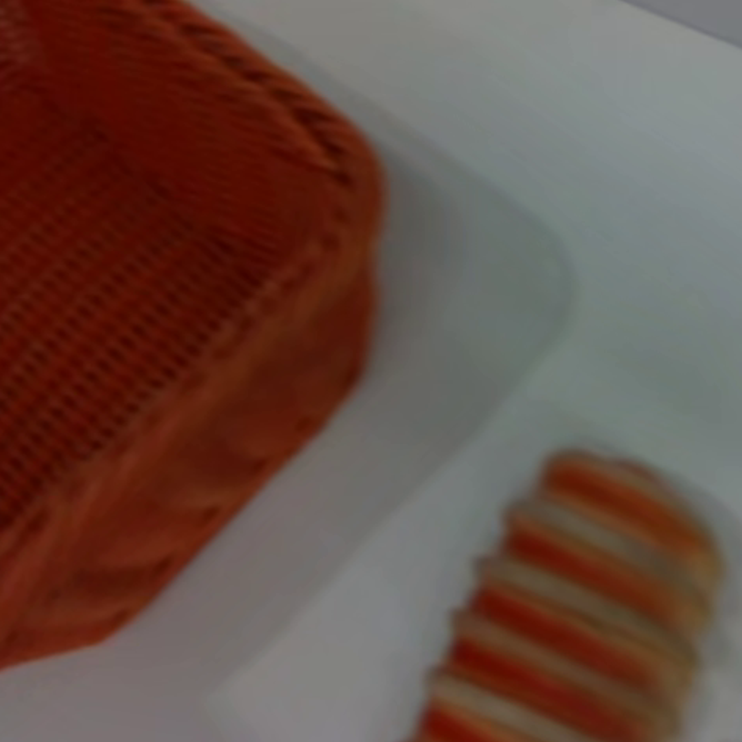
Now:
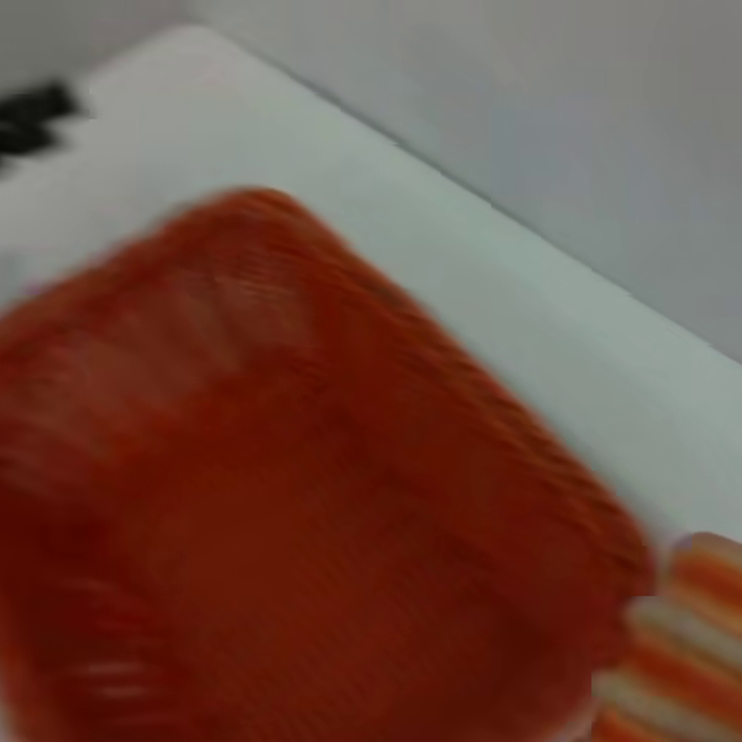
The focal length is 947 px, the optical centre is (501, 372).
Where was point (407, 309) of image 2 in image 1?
out of view
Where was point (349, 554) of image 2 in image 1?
[102, 279]
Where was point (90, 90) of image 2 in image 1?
out of view
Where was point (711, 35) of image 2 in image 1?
out of view
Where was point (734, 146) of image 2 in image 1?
out of view
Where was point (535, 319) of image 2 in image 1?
out of view
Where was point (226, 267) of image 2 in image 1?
out of view
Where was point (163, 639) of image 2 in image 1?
out of view
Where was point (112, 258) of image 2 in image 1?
out of view
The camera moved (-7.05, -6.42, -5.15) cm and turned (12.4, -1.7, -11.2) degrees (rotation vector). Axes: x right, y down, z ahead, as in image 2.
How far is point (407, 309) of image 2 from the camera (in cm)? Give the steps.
Match in image 1: out of view, so can't triangulate
Depth by eye ~ 40.4 cm
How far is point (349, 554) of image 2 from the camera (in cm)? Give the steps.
Match in image 1: (102, 279)
Lens distortion: small
Without the rotation = (102, 279) rotated by (-12.4, 1.7, 11.2) degrees = (142, 411)
Disparity in x = 142 - 349 = -207 px
Pixels from centre = 142 - 501 = -359 px
Depth = (focal length * move right - pixels from centre * move ahead) / disparity = (947 * (-7.05) - (-359) * (-5.15)) / (-207) = (-6676.35 - 1848.85) / (-207) = -8525.2 / (-207) = 41.2 cm
